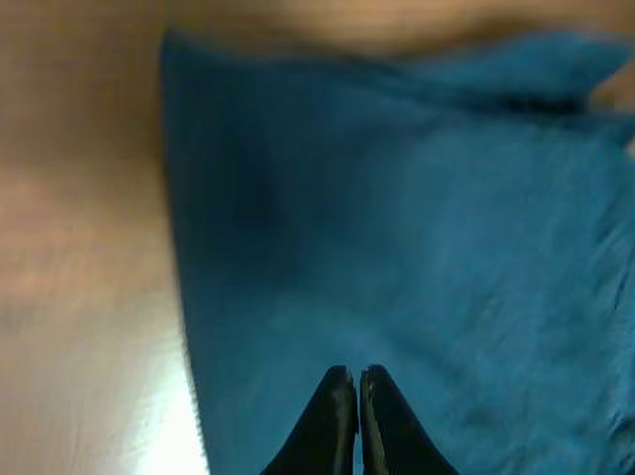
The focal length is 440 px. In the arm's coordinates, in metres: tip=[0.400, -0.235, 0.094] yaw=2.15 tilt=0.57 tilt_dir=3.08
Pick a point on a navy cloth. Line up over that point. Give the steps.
Navy cloth: at (431, 232)
Going straight down, the gripper lands at: (269, 306)
Error right in the picture ≈ 0.079 m
Error up in the picture ≈ 0.033 m
Picture right, in the arm's axes = (cos(yaw), sin(yaw)) = (cos(2.15), sin(2.15)) = (-0.547, 0.837)
Picture up, in the arm's axes = (-sin(yaw), cos(yaw)) = (-0.837, -0.547)
Move = error right · picture right + error up · picture up = 0.079 · (-0.547, 0.837) + 0.033 · (-0.837, -0.547) = (-0.071, 0.048) m
New position = tip + move = (0.400, -0.235) + (-0.071, 0.048) = (0.329, -0.187) m
Distance to move = √((-0.071)² + 0.048²) = 0.086 m
Lined up before moving (within 0.02 m)? 0.086 ≥ 0.02, so no
